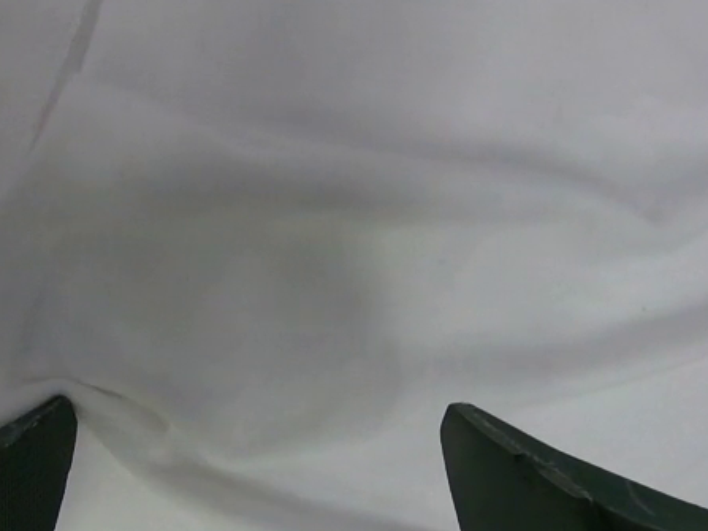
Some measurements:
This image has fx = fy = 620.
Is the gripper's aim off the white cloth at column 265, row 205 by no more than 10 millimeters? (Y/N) N
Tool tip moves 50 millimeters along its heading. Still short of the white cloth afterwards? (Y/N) N
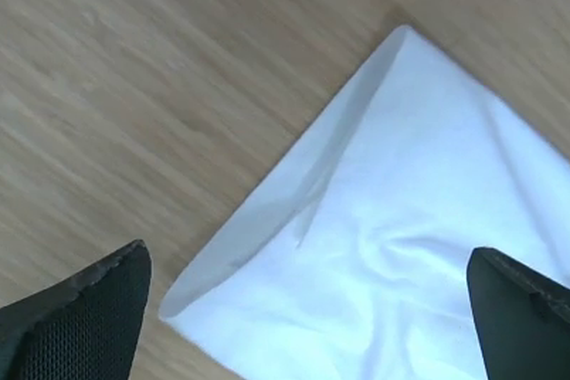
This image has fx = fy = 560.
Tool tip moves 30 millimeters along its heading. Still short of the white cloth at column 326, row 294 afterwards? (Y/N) Y
